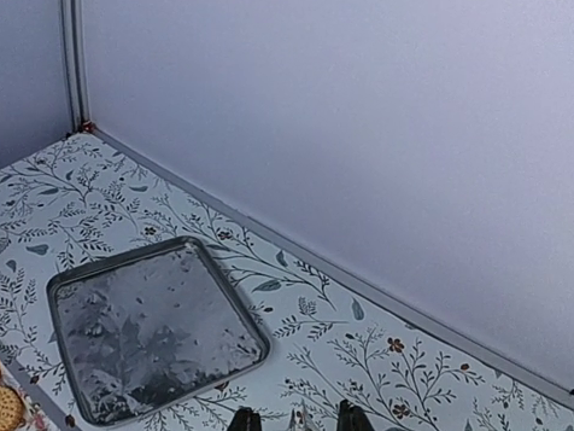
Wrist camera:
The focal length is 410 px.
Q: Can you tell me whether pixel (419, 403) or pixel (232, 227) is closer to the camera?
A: Pixel (419, 403)
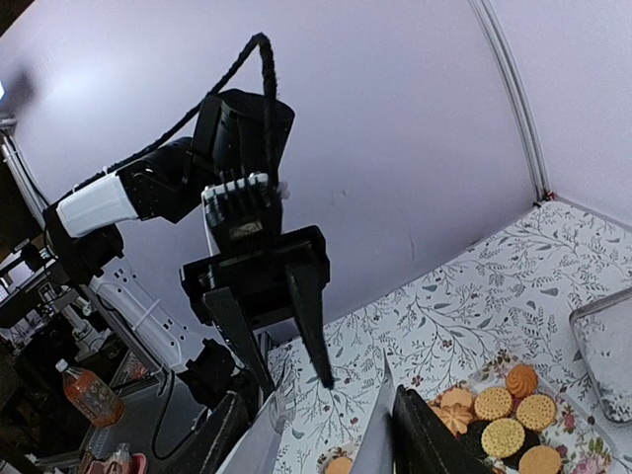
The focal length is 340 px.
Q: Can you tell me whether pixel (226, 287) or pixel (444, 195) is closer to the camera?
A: Pixel (226, 287)
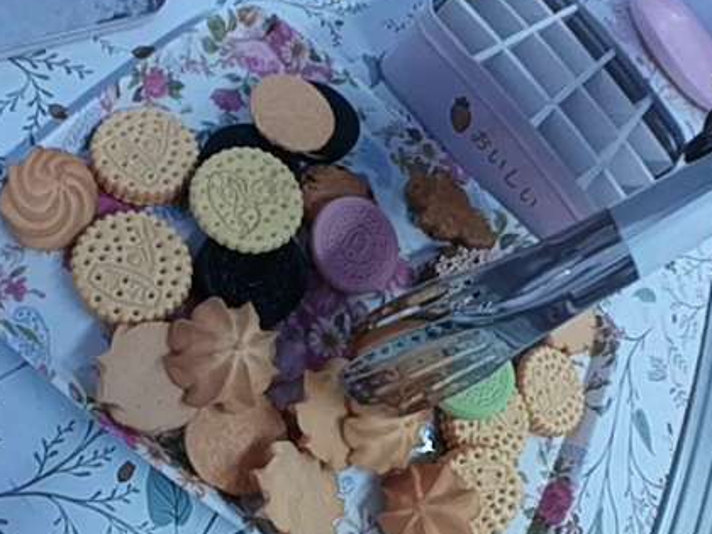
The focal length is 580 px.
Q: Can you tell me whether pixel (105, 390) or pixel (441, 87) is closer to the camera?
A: Pixel (105, 390)
